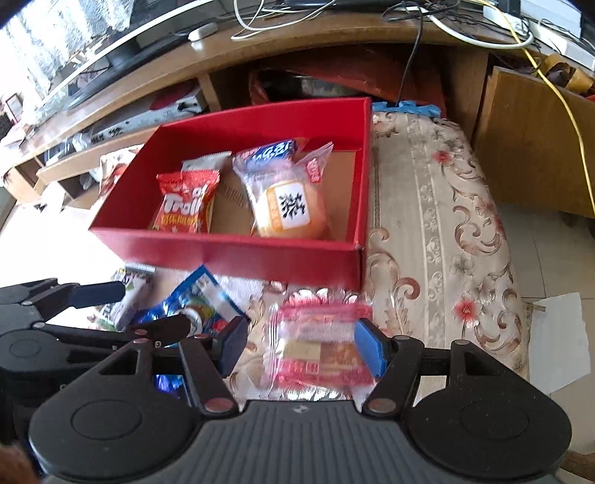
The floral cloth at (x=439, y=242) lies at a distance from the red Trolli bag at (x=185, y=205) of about 25.4 cm.
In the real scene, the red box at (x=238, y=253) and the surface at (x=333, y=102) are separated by 18.9 cm, point to point.
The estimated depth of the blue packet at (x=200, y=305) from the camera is 22.1 cm.
